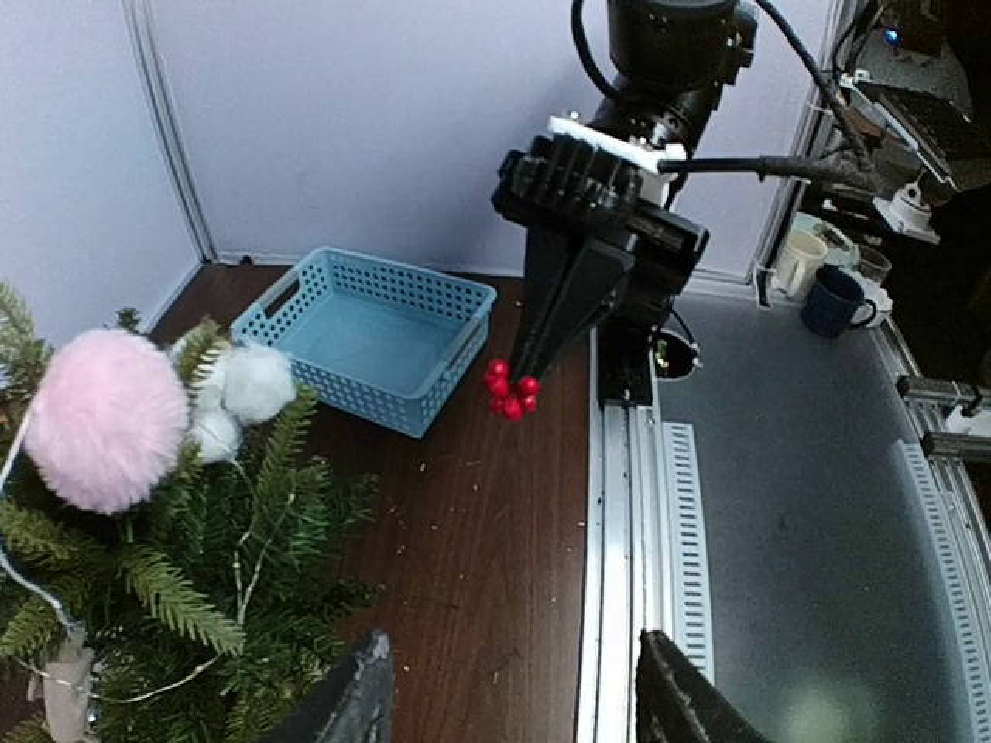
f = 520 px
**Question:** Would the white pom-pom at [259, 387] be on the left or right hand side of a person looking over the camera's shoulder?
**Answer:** left

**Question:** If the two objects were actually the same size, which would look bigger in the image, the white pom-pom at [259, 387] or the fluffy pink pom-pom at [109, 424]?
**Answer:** the fluffy pink pom-pom

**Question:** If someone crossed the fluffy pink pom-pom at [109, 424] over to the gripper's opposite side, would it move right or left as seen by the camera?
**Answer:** right

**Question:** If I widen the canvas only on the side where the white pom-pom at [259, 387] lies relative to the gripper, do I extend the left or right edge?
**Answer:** left

